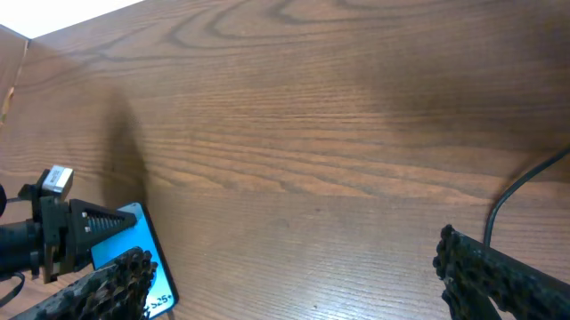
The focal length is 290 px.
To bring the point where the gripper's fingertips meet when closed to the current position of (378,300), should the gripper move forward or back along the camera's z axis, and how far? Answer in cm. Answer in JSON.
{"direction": "forward", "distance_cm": 16.8}

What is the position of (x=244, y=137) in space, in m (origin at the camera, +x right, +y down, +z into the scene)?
(-0.048, -0.027, 0.370)

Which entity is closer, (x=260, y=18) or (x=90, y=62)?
(x=260, y=18)

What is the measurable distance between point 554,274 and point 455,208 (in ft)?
0.255

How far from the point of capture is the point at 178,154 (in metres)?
0.413

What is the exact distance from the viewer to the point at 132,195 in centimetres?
43.4

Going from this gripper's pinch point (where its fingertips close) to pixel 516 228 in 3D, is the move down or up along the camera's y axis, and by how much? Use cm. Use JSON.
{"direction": "down", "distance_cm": 2.2}

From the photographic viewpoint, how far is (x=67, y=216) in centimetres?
32.8

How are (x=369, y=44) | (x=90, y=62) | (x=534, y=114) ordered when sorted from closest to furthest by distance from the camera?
1. (x=534, y=114)
2. (x=369, y=44)
3. (x=90, y=62)

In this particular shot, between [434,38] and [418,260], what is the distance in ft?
0.730

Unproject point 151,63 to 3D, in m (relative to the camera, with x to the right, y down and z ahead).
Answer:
(-0.221, -0.162, 0.488)

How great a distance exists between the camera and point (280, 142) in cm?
34.6

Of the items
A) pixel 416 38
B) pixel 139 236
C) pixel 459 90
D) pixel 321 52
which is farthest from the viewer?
pixel 139 236

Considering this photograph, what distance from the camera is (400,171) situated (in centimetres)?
28.1

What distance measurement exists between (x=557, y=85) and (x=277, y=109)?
266 millimetres

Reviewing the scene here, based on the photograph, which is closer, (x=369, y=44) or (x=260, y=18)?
(x=369, y=44)

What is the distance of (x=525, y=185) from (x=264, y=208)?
24.4 centimetres

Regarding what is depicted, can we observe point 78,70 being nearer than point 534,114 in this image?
No

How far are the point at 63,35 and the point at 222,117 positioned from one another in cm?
53.9

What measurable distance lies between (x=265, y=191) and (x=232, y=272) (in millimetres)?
101

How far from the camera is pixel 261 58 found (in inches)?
15.31

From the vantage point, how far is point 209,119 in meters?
0.403

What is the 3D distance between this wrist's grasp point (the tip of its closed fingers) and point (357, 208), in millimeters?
210

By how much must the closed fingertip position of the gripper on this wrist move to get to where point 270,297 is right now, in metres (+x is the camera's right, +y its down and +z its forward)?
(-0.013, 0.113, 0.212)

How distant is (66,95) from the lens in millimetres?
586

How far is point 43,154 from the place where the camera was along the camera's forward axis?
57.1 centimetres

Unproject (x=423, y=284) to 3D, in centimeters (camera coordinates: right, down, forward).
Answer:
(12.4, 11.1, 25.1)
